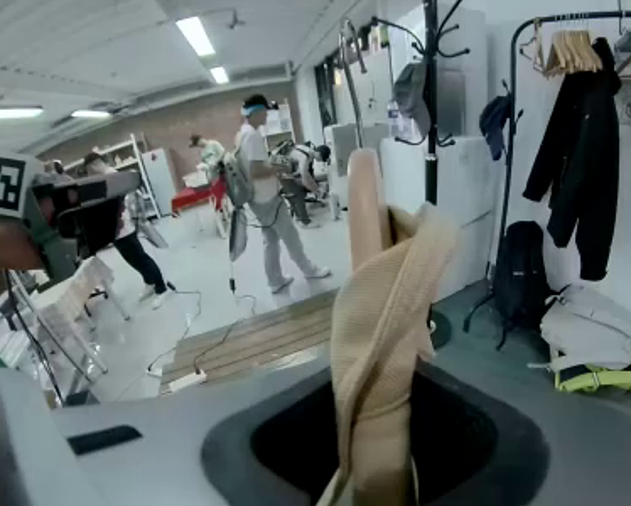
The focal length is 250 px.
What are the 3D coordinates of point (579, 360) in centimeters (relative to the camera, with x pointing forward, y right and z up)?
(66.8, 105.2, -49.6)

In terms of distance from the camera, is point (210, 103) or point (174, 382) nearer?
point (174, 382)

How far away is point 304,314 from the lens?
2.030 m

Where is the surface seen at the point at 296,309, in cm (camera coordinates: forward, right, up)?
(211.1, -16.4, -45.8)

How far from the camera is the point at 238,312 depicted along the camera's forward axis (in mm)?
2327

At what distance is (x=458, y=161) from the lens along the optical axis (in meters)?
1.075

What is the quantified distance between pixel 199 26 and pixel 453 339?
3.254 meters

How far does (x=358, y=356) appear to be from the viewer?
0.267 feet

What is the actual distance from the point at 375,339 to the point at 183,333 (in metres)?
2.562

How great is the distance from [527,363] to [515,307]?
292 millimetres

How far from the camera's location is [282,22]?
2.809 m

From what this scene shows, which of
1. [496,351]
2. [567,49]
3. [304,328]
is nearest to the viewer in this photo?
[567,49]

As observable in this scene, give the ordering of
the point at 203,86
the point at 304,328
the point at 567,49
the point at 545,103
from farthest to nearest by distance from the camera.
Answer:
1. the point at 203,86
2. the point at 304,328
3. the point at 545,103
4. the point at 567,49

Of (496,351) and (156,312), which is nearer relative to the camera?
(496,351)

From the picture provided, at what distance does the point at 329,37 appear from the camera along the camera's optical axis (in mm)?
3049

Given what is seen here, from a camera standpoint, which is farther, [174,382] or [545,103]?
[174,382]

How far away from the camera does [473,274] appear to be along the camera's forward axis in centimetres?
149.0

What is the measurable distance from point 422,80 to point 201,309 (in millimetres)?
2583

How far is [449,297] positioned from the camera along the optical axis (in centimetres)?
150.0

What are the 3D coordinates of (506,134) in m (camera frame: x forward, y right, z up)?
(0.913, 0.896, 0.575)

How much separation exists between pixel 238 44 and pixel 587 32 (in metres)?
4.462

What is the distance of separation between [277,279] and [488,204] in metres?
1.882

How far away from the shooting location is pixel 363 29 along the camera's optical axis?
8.417ft
